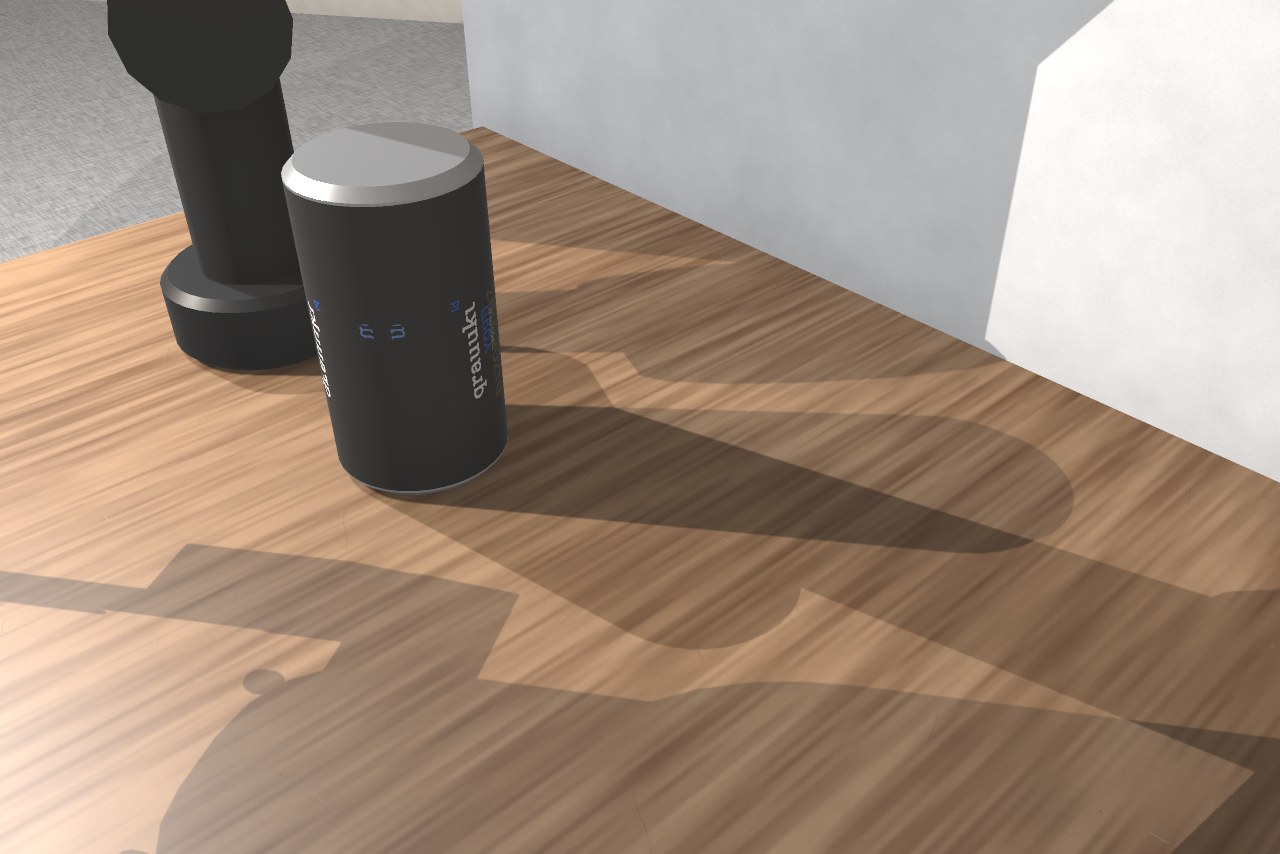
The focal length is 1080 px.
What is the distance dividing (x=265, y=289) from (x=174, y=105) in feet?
0.27

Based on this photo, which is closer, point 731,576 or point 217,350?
point 731,576

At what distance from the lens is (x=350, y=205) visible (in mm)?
333

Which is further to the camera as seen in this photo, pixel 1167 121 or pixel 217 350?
pixel 217 350

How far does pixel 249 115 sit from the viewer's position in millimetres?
431

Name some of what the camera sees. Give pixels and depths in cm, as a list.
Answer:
- can [401,301]: 35.3 cm

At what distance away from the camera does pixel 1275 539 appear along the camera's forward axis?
0.38 meters

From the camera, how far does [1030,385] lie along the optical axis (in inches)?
18.28

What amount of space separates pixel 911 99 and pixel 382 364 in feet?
0.84

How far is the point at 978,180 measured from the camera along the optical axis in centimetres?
45.6

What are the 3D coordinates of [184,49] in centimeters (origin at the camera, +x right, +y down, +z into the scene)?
(-16.8, -13.9, 39.9)

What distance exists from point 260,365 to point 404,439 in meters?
0.12

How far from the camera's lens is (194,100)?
40.9cm

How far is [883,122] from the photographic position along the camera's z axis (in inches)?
18.95

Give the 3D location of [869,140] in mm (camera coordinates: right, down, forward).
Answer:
(104, -130, 491)

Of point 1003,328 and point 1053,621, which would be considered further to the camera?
point 1003,328

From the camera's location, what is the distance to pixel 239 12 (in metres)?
0.40

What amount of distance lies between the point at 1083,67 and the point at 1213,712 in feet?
0.77
